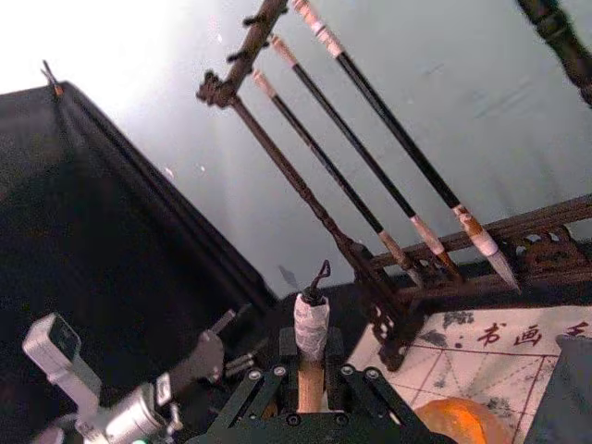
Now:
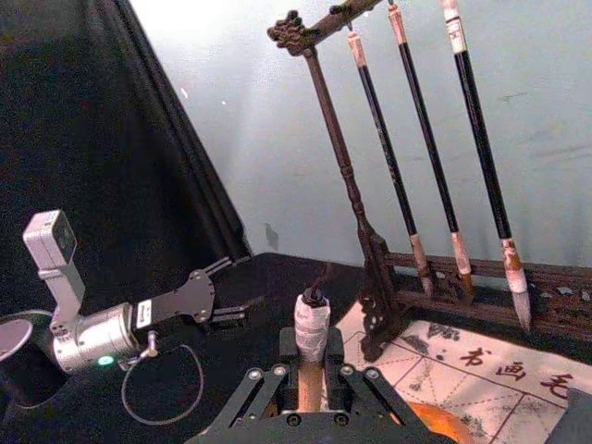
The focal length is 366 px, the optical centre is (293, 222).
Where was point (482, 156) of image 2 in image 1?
[400, 137]
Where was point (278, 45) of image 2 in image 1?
[208, 103]
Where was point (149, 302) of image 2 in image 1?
[166, 375]
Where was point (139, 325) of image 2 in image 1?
[160, 401]
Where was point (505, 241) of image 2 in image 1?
[456, 209]
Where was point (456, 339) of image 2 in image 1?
[470, 321]
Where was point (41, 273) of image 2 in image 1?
[50, 378]
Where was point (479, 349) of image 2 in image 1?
[494, 324]
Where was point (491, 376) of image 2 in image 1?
[510, 348]
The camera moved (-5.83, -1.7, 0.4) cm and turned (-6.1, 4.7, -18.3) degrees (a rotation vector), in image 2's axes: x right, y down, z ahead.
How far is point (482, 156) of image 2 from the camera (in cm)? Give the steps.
In image 1: (400, 137)
Lens distortion: small
Corrected for the turn = (400, 137) rotated by (6.1, -4.7, 18.3) degrees = (398, 132)
Disparity in x = 398 - 482 = -84 px
Pixels from centre = 398 - 293 = 105 px
Depth = (focal length * move right - pixels from centre * move ahead) / disparity = (366 * (-5.83) - 105 * 0.4) / (-84) = (-2133.78 - 42) / (-84) = -2175.78 / (-84) = 25.9 cm
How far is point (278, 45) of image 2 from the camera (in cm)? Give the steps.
In image 1: (208, 103)
Lens distortion: small
Corrected for the turn = (208, 103) rotated by (6.1, -4.7, 18.3) degrees = (223, 29)
Disparity in x = 223 - 278 = -55 px
Pixels from centre = 223 - 293 = -70 px
Depth = (focal length * move right - pixels from centre * move ahead) / disparity = (366 * (-5.83) - (-70) * 0.4) / (-55) = (-2133.78 - (-28)) / (-55) = -2105.78 / (-55) = 38.3 cm
